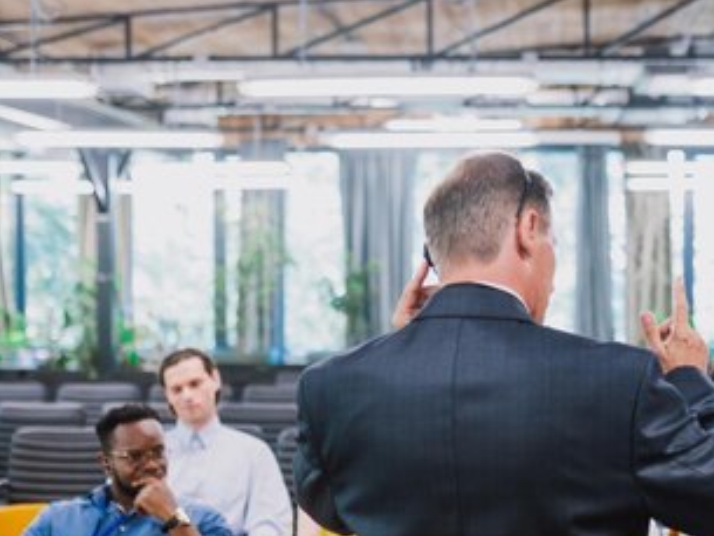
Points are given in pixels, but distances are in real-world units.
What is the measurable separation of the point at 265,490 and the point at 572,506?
3685 millimetres

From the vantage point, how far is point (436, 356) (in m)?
1.63

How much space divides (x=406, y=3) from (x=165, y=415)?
574cm

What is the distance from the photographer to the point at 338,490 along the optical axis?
5.77ft

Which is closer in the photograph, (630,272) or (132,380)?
(132,380)

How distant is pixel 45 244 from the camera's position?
61.8 feet

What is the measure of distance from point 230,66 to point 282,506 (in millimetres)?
6291

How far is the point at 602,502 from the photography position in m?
1.57

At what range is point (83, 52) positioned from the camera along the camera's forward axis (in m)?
14.4

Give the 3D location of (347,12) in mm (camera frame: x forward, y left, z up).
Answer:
(12709, 79, 2462)

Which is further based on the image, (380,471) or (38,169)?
(38,169)

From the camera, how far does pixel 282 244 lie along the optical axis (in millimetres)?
18025

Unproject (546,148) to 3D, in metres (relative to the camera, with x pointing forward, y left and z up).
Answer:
(18.43, -2.71, 1.71)

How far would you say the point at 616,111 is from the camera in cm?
1439

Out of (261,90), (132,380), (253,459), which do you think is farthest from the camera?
(132,380)

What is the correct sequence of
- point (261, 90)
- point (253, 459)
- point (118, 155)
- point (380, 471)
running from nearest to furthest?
1. point (380, 471)
2. point (253, 459)
3. point (261, 90)
4. point (118, 155)

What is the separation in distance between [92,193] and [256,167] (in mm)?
4196

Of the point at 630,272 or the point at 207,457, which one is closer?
the point at 207,457

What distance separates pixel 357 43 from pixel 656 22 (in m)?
3.22

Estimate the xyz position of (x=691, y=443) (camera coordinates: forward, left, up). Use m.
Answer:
(1.54, -0.41, -0.21)

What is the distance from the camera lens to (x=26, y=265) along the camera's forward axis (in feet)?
61.4

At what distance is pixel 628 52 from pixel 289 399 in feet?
24.1

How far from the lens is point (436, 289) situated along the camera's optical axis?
175cm
